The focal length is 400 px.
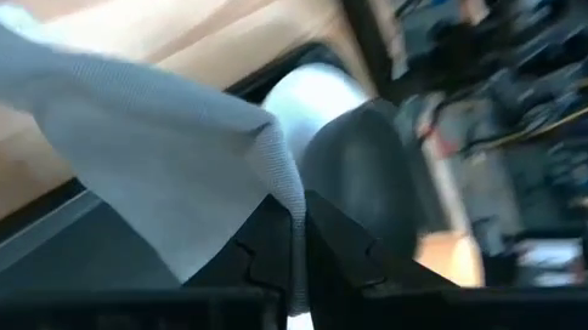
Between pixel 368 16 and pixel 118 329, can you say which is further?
pixel 368 16

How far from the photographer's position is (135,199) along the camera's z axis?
139 mm

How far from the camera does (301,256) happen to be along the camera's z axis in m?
0.096

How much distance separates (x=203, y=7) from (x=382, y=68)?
0.299 m

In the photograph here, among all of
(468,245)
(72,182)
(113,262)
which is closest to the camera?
(72,182)

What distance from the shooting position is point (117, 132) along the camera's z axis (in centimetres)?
12.1

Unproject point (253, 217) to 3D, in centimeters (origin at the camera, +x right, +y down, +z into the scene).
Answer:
(-0.9, 1.1, 8.6)

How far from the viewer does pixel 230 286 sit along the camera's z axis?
0.059 metres

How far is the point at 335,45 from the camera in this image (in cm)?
47.2

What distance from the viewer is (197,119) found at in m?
0.110

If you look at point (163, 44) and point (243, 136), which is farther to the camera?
point (163, 44)

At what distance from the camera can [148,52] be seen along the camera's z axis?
9.96 inches

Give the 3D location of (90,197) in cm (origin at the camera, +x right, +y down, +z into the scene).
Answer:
(-10.5, 1.7, 19.8)

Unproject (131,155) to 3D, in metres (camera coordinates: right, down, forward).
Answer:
(-0.053, -0.003, 0.127)

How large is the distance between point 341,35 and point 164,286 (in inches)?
14.49

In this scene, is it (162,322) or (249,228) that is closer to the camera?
(162,322)

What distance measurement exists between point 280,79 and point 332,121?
5.8 centimetres

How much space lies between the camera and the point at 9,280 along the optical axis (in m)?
0.174

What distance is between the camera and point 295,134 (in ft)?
1.121

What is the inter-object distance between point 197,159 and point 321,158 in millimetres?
199

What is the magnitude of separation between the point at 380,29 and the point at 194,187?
0.482m

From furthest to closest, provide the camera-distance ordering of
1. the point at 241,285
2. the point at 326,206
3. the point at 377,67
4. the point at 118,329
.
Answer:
the point at 377,67 → the point at 326,206 → the point at 241,285 → the point at 118,329

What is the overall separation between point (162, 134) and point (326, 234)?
6.4 centimetres
